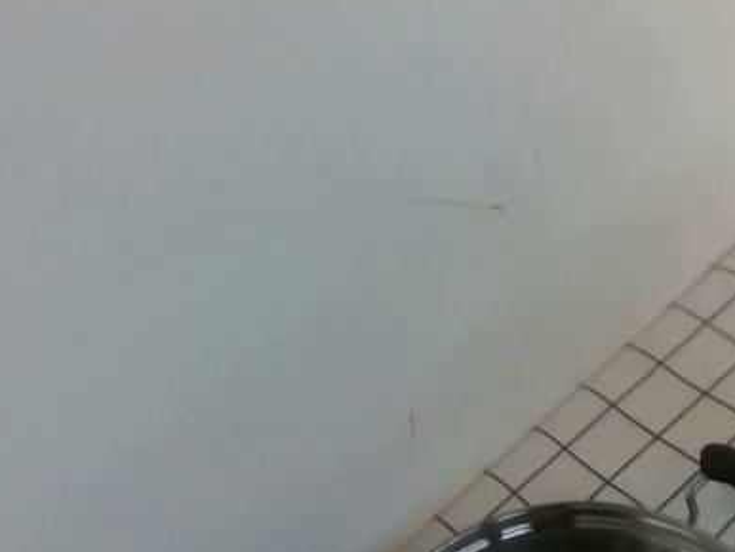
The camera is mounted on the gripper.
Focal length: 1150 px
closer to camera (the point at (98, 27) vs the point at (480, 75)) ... the point at (98, 27)
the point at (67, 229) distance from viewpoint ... 21.1 inches
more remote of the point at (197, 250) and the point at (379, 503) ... the point at (379, 503)
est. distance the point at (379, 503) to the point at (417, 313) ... 5.7 inches
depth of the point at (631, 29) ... 28.5 inches
